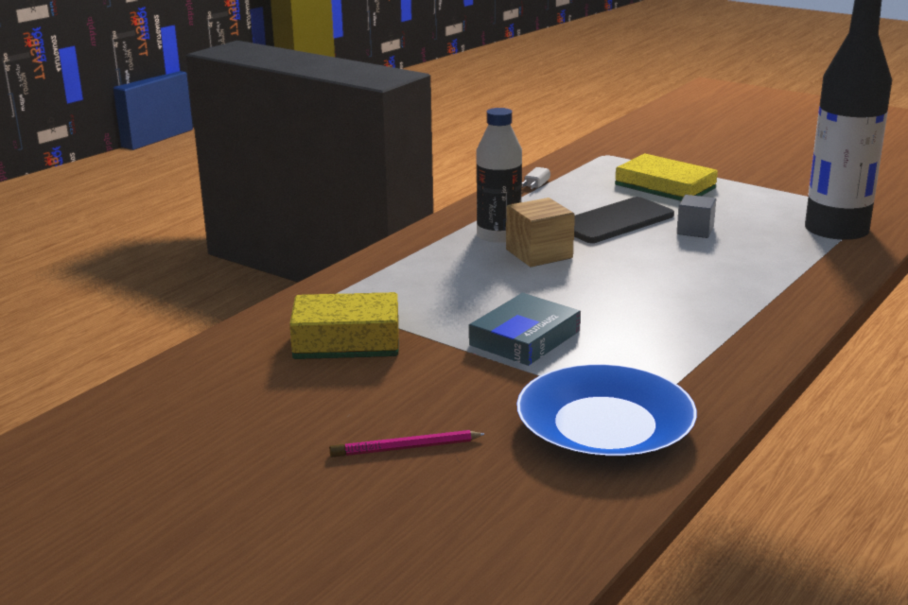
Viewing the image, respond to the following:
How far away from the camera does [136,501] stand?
0.943m

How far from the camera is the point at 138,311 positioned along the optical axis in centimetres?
273.5

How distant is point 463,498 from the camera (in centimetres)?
94.1

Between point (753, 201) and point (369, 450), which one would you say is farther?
point (753, 201)

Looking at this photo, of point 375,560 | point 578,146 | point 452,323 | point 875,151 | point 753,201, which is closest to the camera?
point 375,560

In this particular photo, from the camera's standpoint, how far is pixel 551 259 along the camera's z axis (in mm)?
1354

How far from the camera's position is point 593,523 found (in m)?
0.910

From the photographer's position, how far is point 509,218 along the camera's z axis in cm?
136.6

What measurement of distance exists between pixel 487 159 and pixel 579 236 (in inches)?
5.82

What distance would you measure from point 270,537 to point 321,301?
33.5 cm

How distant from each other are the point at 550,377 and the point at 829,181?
20.19 inches

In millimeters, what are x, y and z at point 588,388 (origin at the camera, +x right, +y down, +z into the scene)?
(123, 79, 1078)

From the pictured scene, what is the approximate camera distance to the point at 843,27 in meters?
5.244

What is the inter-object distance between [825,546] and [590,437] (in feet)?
3.483

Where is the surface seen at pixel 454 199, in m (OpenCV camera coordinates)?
(0.001, -0.292, 3.365)

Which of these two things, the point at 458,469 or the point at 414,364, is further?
the point at 414,364

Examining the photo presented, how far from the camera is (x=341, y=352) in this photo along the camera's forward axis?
1154 mm

